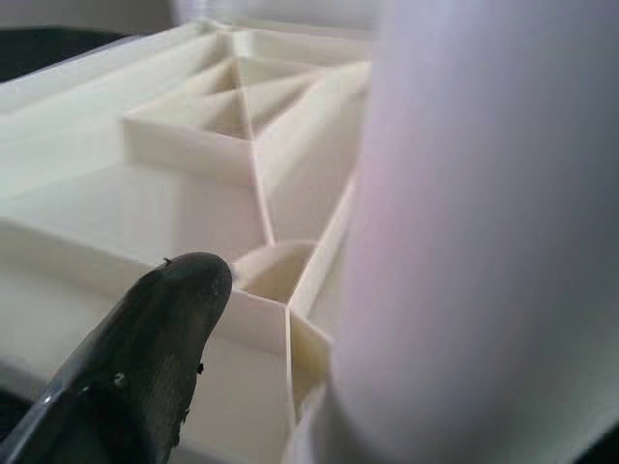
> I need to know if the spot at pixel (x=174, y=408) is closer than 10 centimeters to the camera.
Yes.
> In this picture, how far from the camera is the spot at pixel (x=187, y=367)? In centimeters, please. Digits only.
6.8
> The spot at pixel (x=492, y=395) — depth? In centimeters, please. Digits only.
5.4
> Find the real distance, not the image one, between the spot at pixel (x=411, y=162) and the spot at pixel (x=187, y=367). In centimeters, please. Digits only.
5.1
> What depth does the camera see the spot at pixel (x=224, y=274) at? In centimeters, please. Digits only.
9.2
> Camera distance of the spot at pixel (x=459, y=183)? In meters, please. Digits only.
0.049
